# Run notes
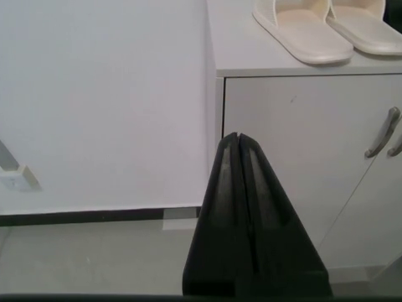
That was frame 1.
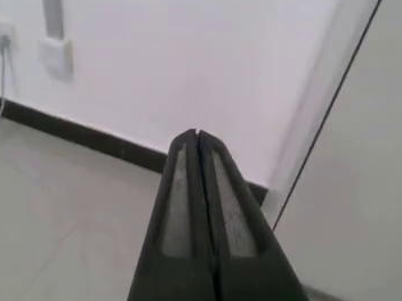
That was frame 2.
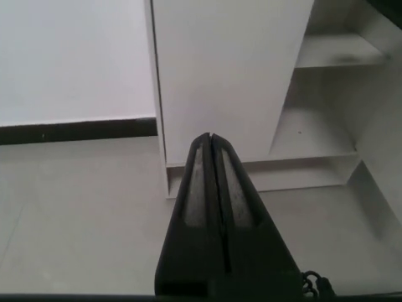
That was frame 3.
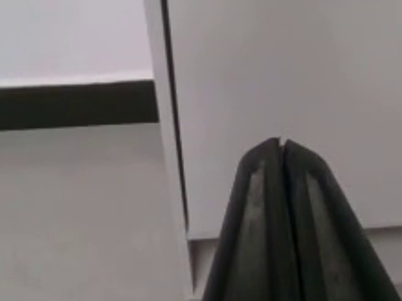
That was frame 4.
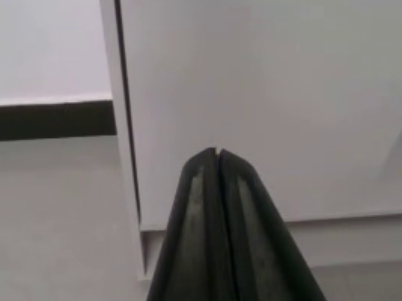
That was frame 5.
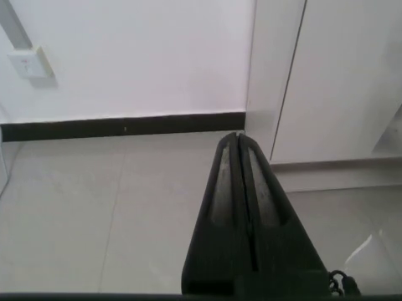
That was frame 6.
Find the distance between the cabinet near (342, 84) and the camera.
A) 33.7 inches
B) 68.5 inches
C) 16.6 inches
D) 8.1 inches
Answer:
C
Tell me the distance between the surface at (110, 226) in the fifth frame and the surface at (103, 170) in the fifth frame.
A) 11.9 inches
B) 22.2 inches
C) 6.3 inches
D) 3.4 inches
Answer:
D
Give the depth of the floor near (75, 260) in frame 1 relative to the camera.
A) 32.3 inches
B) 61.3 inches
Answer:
A
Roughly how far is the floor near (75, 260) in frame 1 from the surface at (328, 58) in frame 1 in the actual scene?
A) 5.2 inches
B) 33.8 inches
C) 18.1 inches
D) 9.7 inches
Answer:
B
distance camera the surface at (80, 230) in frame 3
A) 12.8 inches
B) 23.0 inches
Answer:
B
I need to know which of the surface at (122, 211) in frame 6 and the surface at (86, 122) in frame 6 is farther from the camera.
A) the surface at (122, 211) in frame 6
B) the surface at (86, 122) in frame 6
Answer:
B
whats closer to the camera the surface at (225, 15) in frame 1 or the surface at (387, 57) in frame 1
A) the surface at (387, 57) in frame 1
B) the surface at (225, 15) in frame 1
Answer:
A
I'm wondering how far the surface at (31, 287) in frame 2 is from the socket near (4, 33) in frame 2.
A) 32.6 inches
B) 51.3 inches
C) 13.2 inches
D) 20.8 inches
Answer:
D
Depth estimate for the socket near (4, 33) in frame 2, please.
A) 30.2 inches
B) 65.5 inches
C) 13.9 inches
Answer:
A
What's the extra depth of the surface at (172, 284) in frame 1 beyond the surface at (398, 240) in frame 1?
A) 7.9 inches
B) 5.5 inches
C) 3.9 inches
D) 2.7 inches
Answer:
A
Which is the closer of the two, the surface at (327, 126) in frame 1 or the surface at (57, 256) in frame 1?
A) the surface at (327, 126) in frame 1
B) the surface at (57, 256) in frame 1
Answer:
A
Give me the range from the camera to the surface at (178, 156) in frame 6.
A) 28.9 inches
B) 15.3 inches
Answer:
A
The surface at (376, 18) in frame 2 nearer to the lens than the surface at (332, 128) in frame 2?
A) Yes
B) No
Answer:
A
